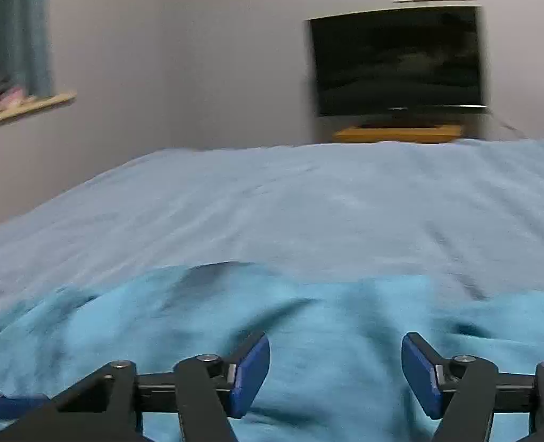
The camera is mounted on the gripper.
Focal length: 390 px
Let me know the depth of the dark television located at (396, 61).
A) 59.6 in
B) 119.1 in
A
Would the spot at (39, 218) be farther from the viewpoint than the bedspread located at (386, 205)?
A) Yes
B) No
A
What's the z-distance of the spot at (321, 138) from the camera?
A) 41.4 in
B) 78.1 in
B
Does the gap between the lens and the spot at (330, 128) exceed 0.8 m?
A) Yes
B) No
A
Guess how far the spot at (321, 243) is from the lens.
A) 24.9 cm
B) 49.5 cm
B
